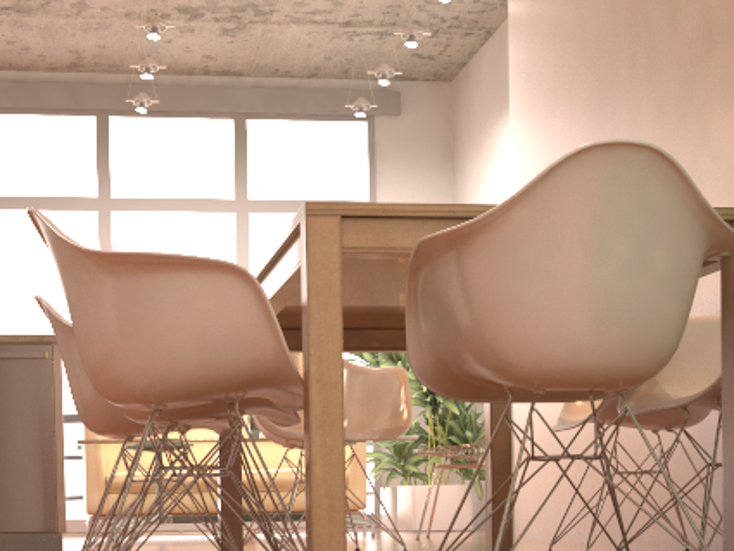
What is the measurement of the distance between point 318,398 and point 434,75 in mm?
8932

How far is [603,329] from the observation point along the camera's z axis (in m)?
3.07

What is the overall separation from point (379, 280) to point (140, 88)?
775 centimetres

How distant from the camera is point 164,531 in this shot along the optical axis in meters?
11.2

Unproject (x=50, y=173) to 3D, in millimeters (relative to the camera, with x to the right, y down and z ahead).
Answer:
(-2320, -732, 11472)

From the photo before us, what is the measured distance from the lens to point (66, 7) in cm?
1021

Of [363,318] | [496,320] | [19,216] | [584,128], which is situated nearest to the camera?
[496,320]

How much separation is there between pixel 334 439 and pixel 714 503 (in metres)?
2.02

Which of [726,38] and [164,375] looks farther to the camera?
[726,38]

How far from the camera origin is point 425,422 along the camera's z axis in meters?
10.7

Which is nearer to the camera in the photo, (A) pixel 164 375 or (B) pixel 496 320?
(B) pixel 496 320

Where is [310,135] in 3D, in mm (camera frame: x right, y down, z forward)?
(-432, -1024, 11886)

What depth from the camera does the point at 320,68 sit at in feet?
38.4

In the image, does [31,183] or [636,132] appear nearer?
[636,132]

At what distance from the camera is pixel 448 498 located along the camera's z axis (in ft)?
33.0

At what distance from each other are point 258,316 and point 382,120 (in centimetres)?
881

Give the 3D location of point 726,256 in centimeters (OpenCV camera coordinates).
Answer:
(79, -4, 346)

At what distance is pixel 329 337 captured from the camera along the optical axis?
3.24 meters

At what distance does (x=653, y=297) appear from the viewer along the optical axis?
3.10m

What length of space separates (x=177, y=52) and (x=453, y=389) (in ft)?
26.6

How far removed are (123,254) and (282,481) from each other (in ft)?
21.3

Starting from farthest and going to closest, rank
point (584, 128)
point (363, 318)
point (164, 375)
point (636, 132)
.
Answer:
point (584, 128) > point (636, 132) > point (363, 318) > point (164, 375)

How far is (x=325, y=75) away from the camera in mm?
11884
